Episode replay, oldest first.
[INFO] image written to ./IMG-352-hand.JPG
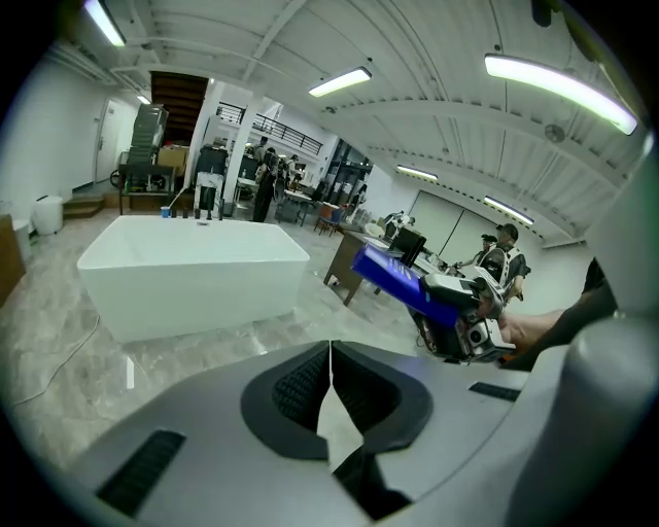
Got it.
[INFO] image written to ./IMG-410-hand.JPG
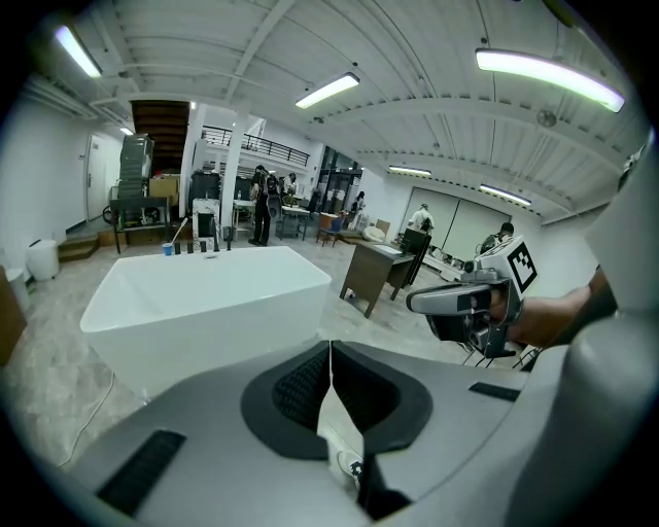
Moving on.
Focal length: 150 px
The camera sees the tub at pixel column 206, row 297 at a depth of 0.63 metres.
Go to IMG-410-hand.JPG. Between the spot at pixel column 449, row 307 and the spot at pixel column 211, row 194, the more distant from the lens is the spot at pixel column 211, row 194.
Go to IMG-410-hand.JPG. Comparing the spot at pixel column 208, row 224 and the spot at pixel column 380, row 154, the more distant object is the spot at pixel column 380, row 154.
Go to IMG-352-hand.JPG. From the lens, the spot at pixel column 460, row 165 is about 2.39 metres away.
